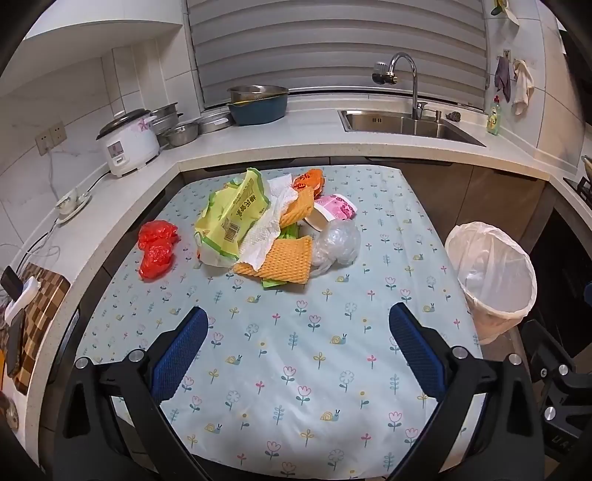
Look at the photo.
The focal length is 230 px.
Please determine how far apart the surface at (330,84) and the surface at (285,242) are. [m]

1.028

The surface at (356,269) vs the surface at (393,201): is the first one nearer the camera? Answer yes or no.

Yes.

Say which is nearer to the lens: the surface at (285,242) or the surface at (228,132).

surface at (285,242)

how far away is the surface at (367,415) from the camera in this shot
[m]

0.184

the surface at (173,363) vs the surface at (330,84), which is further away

surface at (330,84)

